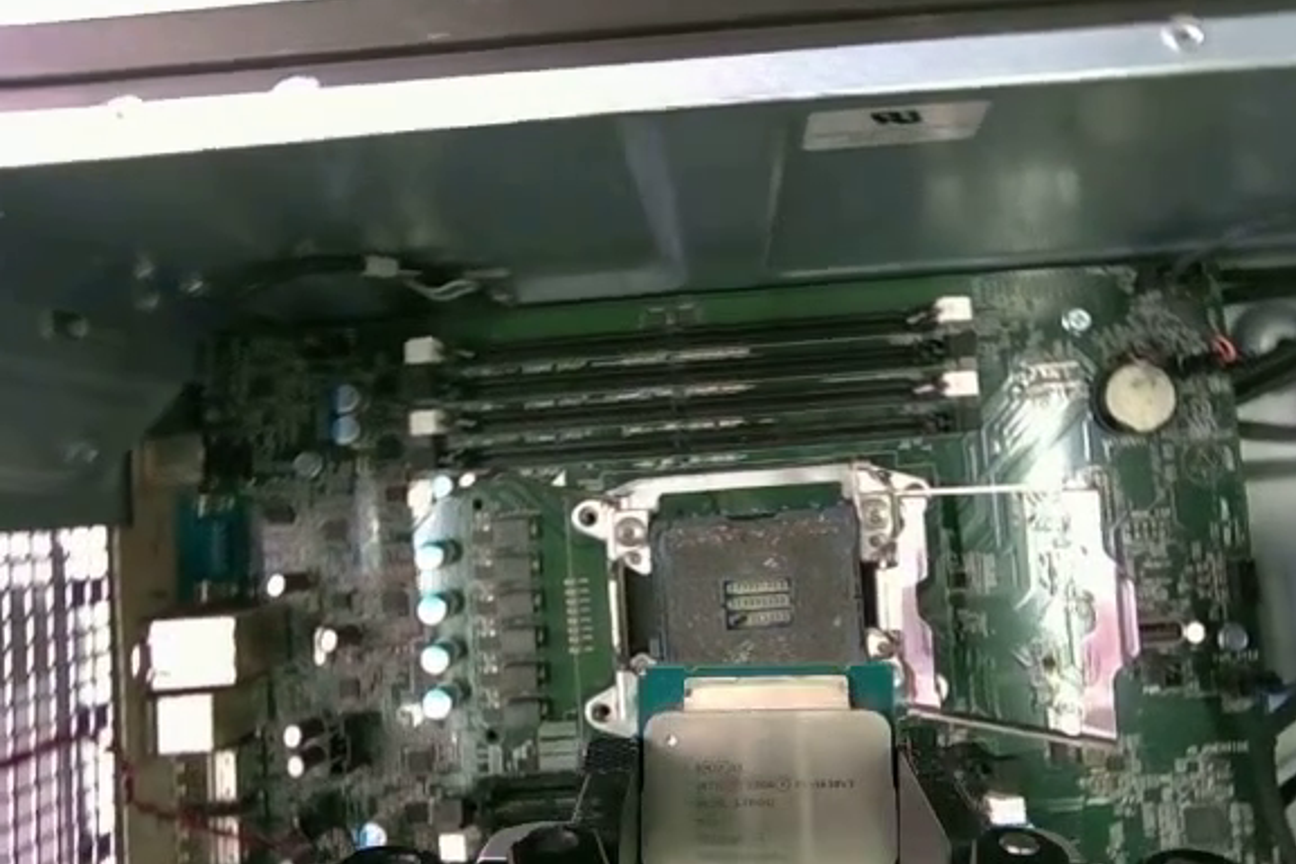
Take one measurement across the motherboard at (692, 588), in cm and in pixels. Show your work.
True span ~ 30.0 cm
Endpoints: (184, 605), (1252, 570)
Span in pixels = sqrt((1252 - 184)**2 + (605 - 570)**2) = 1069 px
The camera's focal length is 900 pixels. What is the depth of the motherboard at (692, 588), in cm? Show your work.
Depth = focal length * true span / span in pixels = 900 * 30.0 / 1069 = 25.3 cm
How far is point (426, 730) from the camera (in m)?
0.255
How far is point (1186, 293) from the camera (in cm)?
26.1
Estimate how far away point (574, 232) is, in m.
0.200
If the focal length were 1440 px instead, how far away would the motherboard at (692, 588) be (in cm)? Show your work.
Depth = focal length * true span / span in pixels = 1440 * 30.0 / 1069 = 40.4 cm
